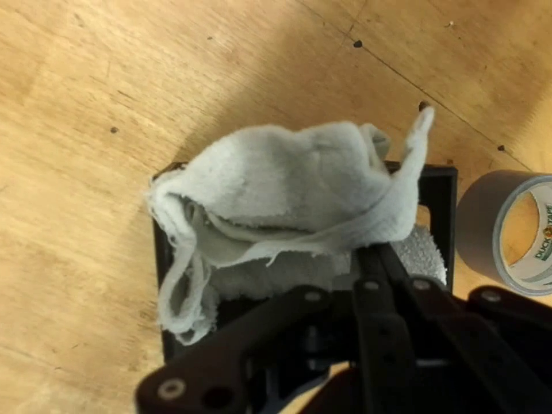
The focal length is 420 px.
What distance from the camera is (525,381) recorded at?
0.250 feet

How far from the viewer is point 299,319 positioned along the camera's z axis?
107 millimetres

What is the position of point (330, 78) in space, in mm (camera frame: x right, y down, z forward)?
(39, -92, 301)

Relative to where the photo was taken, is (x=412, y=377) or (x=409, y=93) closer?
(x=412, y=377)

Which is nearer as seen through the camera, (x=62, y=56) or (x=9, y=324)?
(x=62, y=56)

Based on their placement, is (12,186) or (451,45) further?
(451,45)

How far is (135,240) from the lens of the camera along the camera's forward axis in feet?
0.97

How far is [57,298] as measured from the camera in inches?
11.59

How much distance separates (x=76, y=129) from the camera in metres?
0.28

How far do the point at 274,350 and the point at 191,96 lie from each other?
0.728 ft

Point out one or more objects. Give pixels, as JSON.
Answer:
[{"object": "towel", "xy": [295, 178]}]

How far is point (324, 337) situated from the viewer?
0.370 ft

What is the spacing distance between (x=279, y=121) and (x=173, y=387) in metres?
0.24

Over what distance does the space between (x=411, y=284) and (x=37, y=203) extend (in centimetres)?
25.4

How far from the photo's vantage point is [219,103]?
291 mm

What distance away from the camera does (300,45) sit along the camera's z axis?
29.4 centimetres

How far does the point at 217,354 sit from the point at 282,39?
0.813 ft

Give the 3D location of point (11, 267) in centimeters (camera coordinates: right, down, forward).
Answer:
(-17.3, 4.0, 28.6)
